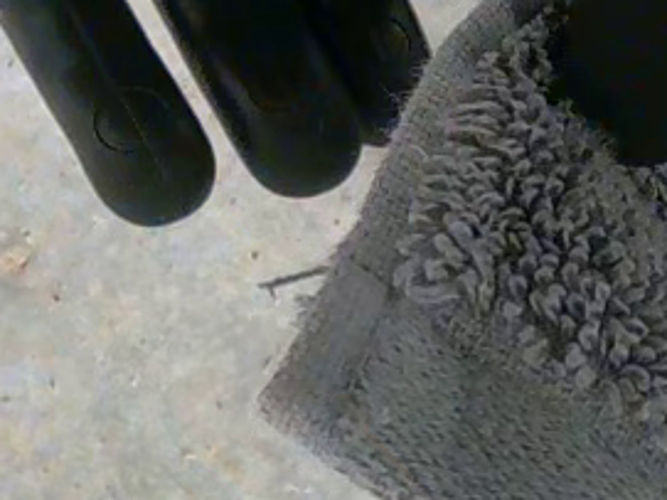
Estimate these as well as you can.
For this image, determine the depth of the spot at (459,8). No need to be exact. Don't use digits.
Answer:
Six hundred fifty-two millimetres
Let me know the depth of the spot at (8,360). No need to be exact. Don't use digits.
Answer:
Six hundred three millimetres
From where this photo was taken, how far away is the spot at (284,250)? No need to be exact. Don't use digits.
Answer:
Six hundred twenty-three millimetres
The spot at (180,311) — depth? No need to be exact. Don't use digits.
Answer:
Six hundred fourteen millimetres
Estimate the distance between the camera and the spot at (259,449). No need to be exact. Don't use digits.
Answer:
Six hundred eight millimetres
